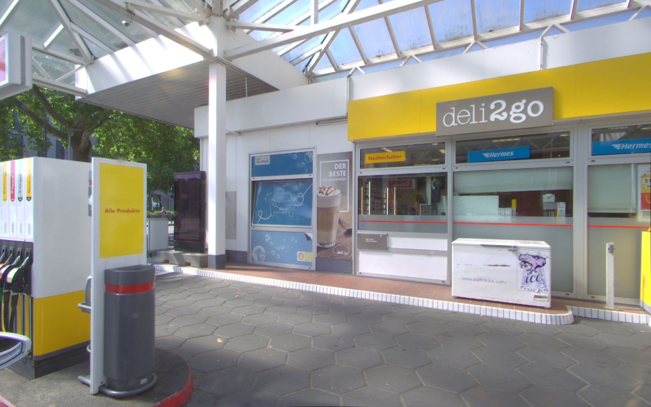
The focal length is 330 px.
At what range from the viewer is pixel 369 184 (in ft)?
27.7

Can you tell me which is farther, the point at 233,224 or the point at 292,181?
the point at 233,224

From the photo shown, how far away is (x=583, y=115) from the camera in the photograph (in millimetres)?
5162

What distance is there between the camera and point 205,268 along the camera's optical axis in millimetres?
8121

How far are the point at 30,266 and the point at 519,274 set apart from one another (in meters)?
5.92

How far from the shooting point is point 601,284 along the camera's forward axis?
207 inches

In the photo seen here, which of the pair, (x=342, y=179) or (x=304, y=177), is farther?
(x=304, y=177)

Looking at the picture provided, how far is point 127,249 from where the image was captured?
108 inches

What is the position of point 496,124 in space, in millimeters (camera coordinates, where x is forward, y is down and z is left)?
(5671, -1400, -2899)

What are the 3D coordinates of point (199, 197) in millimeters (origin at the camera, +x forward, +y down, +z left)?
(8659, -298, 3298)

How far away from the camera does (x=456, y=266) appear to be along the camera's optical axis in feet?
17.9

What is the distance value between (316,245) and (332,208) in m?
0.93

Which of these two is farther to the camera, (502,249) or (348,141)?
(348,141)

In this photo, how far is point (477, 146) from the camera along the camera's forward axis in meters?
7.51

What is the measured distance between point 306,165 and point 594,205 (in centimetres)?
551

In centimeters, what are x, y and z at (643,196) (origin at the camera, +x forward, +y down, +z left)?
(508, -20, -484)

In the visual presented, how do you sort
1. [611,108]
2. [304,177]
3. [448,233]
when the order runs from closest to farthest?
[611,108]
[448,233]
[304,177]

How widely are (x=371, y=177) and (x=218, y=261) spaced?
13.5 ft

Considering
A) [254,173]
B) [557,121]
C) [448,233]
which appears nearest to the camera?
[557,121]

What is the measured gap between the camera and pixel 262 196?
8.65 metres

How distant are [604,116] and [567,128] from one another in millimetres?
480

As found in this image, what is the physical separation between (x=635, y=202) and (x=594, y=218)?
0.58 metres

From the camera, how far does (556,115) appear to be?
5.28 metres
